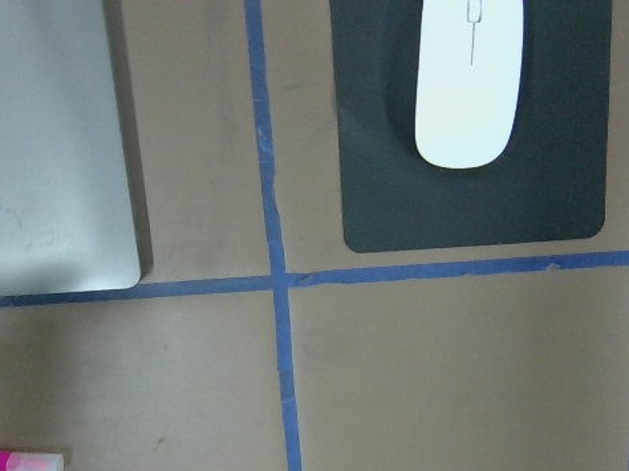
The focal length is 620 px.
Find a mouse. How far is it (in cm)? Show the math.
Pixel: (473, 39)
Endpoints: (417, 79), (519, 86)
Span in pixels = sqrt((519 - 417)^2 + (86 - 79)^2) = 102 px
True span: about 5.8 cm
Distance from the camera = focal length * true span / span in pixels = 620 * 5.8 / 102 = 35.3 cm
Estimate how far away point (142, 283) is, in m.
0.411
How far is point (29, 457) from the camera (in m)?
0.440
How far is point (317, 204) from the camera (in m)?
0.395
